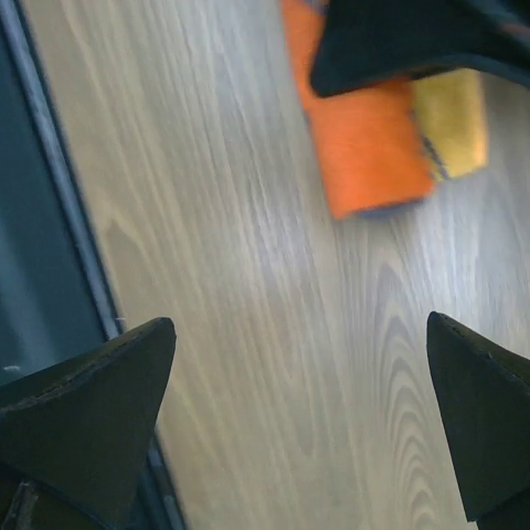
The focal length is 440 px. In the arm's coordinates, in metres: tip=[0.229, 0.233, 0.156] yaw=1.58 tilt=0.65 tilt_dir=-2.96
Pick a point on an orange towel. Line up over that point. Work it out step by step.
Orange towel: pixel (374, 166)
Where the gripper would land: (333, 252)
Offset right in the picture ≈ 0.024 m
Offset up in the picture ≈ 0.052 m
Picture right, in the arm's axes = (cos(yaw), sin(yaw)) = (cos(1.58), sin(1.58)) = (-0.009, 1.000)
Picture up, in the arm's axes = (-sin(yaw), cos(yaw)) = (-1.000, -0.009)
Move = offset right * picture right + offset up * picture up = 0.024 * (-0.009, 1.000) + 0.052 * (-1.000, -0.009) = (-0.052, 0.024) m
Goal = tip + move = (0.229, 0.233) + (-0.052, 0.024) = (0.177, 0.257) m
Length of the move = sqrt((-0.052)^2 + 0.024^2) = 0.057 m
Lined up before moving (within 0.02 m)? 0.057 >= 0.02, so no
